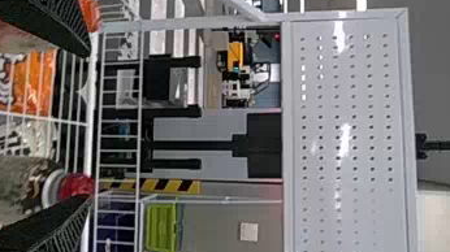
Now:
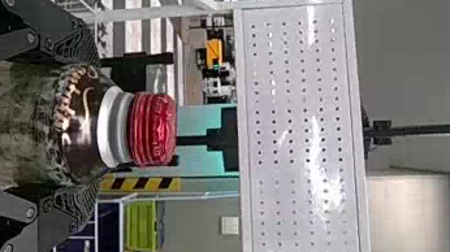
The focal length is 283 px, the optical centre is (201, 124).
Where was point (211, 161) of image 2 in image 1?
[235, 167]
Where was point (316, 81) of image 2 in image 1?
[367, 97]
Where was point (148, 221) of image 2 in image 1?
[168, 223]
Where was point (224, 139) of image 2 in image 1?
[249, 145]
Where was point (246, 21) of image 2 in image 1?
[295, 34]
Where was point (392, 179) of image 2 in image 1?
[421, 194]
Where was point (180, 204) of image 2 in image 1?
[199, 207]
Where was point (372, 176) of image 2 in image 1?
hidden
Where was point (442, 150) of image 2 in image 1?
out of view
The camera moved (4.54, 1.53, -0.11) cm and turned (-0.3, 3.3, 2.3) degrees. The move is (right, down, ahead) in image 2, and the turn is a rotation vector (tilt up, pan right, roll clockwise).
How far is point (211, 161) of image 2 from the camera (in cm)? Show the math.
Same point in image 1: (235, 167)
Lens distortion: small
Corrected for the turn = (235, 167) rotated by (0.3, -3.3, -2.3) degrees = (220, 164)
Shift in x = 220 - 211 = 9 px, too small to triangulate
Depth ≈ 220.3 cm
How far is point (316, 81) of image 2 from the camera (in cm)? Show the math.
Same point in image 1: (367, 97)
Lens distortion: small
Corrected for the turn = (367, 97) rotated by (0.3, -3.3, -2.3) degrees = (345, 90)
Shift in x = 345 - 316 = 29 px
Pixels from centre = 345 - 201 = 144 px
Depth = (focal length · move right - pixels from centre · move ahead) / shift = (283 · 4.54 - 144 · (-0.11)) / 29 = (1284.82 - (-15.84)) / 29 = 1300.66 / 29 = 44.9 cm
